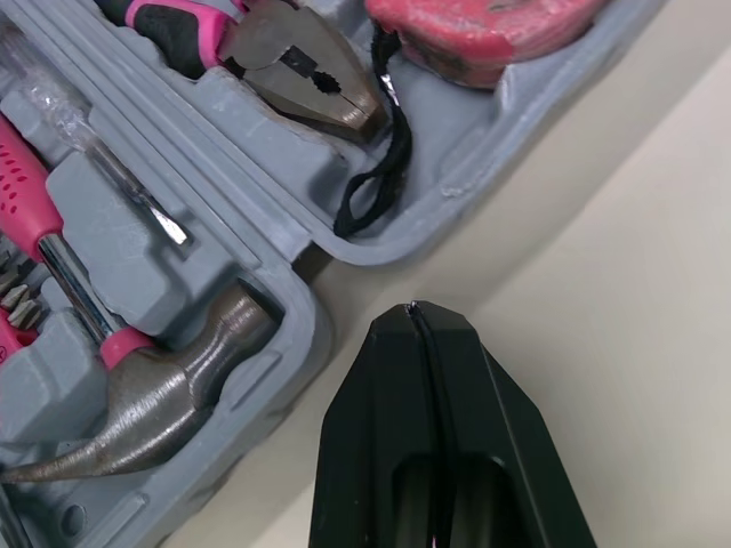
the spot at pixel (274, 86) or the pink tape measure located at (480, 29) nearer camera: The pink tape measure located at (480, 29)
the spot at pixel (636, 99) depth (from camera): 10.9cm
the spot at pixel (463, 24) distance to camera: 10.2cm
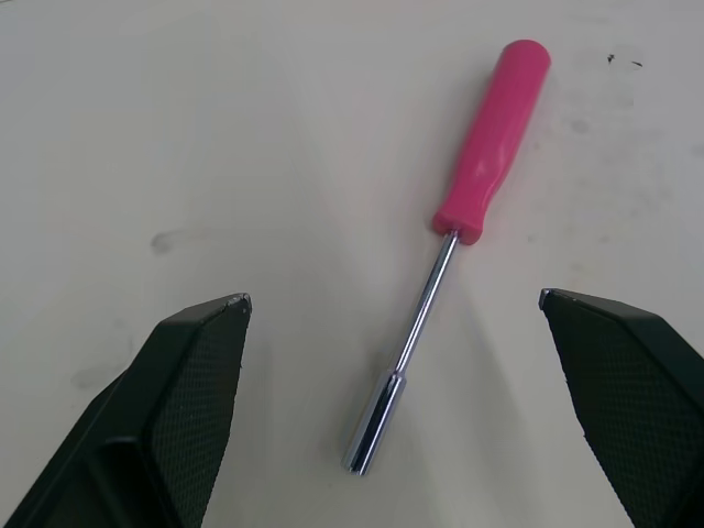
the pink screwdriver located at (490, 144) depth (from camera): 15.4cm
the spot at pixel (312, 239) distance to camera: 16.1cm
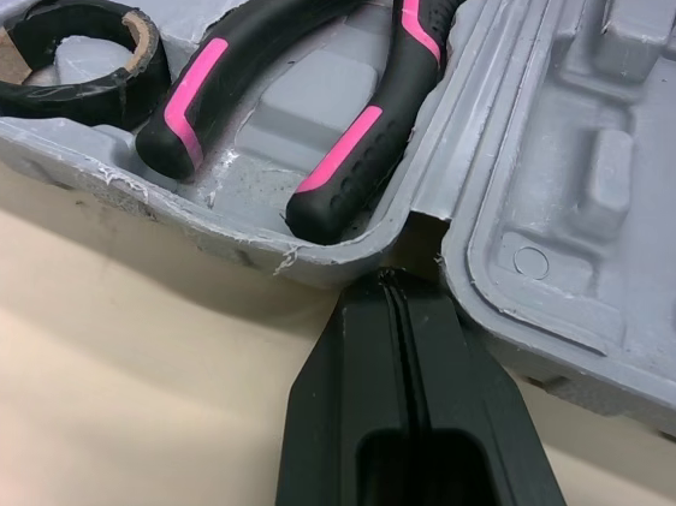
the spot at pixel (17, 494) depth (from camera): 8.4cm
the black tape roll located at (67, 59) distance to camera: 11.8cm
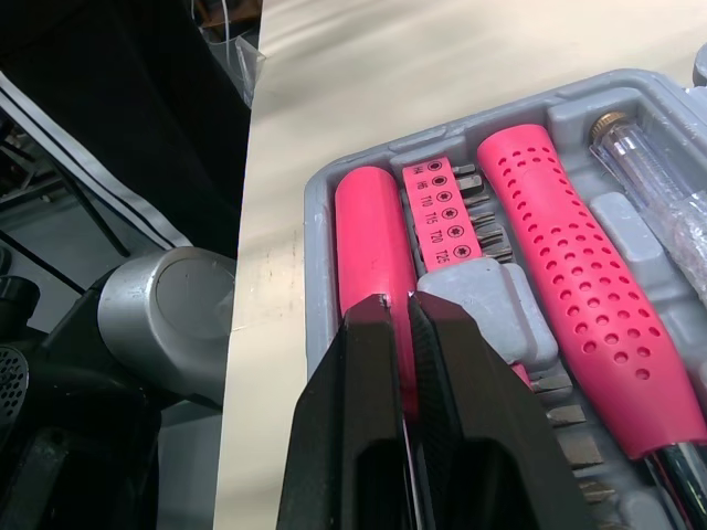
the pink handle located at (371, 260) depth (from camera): 12.3cm
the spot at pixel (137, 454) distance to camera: 22.5cm
